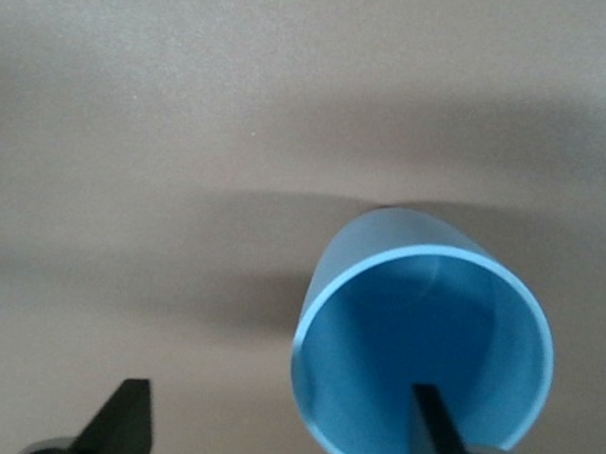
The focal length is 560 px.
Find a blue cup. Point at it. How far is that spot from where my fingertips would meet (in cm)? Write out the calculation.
Where the fingertips would meet: pixel (279, 423), depth ~ 16.4 cm
Blue cup: pixel (410, 304), depth ~ 26.7 cm
Ahead = object depth - fingertip depth = 26.7 - 16.4 = 10.3 cm
Right of the fingertips ~ 5.7 cm
Down from the fingertips ~ -1.9 cm
Distance = sqrt(ahead**2 + right**2 + down**2) = sqrt(10.3**2 + 5.7**2 + (-1.9)**2) = 11.9 cm
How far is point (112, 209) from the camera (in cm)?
26.1
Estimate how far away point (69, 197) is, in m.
0.260
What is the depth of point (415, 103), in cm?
24.6
